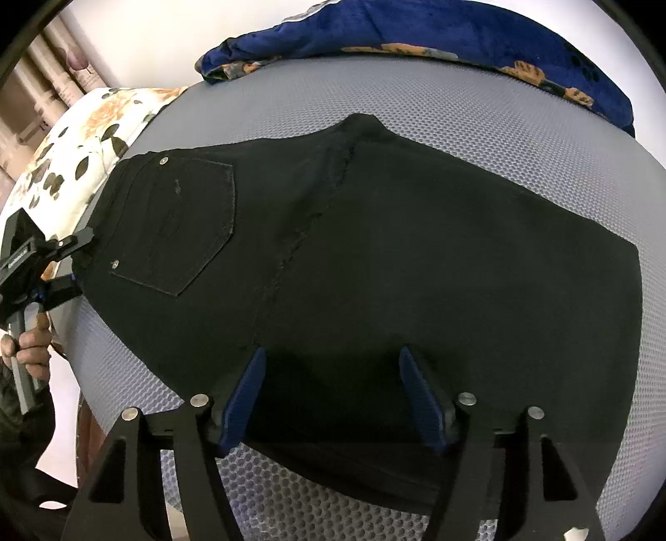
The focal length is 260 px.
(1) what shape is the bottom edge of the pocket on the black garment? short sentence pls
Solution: The bottom edge of the pocket comes to a point.
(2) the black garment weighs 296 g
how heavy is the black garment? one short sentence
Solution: The black garment weighs 296 g.
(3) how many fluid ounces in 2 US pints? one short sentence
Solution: There are 32 US fluid ounces in 2 US pints.
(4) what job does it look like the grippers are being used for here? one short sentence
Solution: It looks like they're handling or folding a piece of clothing laid out flat.
(5) How much depth separates the pants @ (375, 258) from the back pocket @ (183, 225)?
Solution: Approximately 44 millimetres.
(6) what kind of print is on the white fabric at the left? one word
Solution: Floral
(7) Quick sanity check: the surface at (274, 400) more than 60 millimetres out from the camera? Reply YES or NO.
Solution: YES
